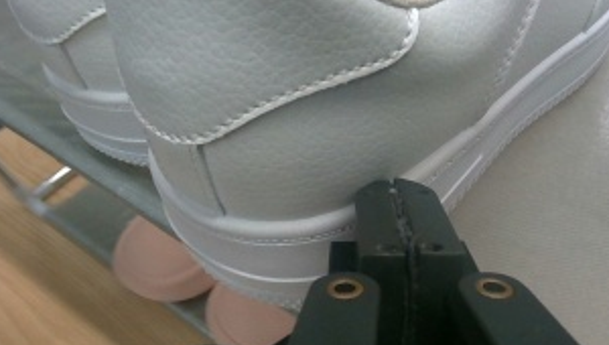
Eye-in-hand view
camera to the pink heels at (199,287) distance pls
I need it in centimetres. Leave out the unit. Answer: 32.3
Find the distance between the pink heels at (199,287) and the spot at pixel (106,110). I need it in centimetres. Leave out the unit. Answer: 19.7
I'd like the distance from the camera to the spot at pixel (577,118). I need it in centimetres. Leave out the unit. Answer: 17.4
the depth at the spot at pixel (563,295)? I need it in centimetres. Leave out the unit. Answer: 11.8
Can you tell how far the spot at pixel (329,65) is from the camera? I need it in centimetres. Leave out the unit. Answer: 7.9
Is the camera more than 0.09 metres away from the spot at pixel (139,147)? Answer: yes
